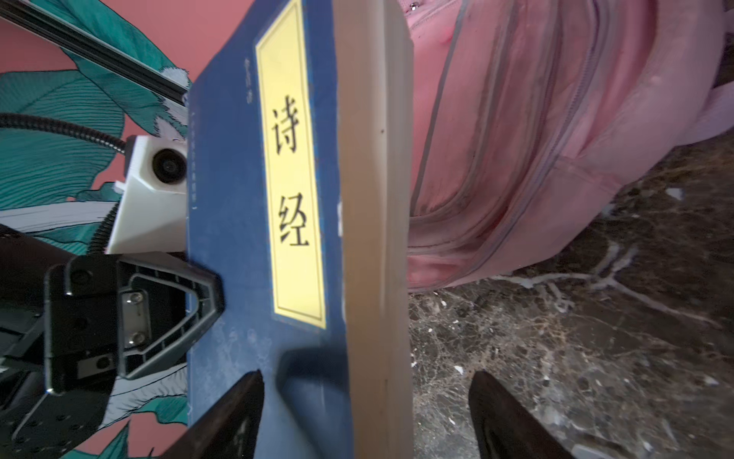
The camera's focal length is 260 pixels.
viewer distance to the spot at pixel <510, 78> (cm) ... 19.4
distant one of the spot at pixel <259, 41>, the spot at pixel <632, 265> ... spot at pixel <632, 265>
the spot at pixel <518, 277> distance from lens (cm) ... 20.8
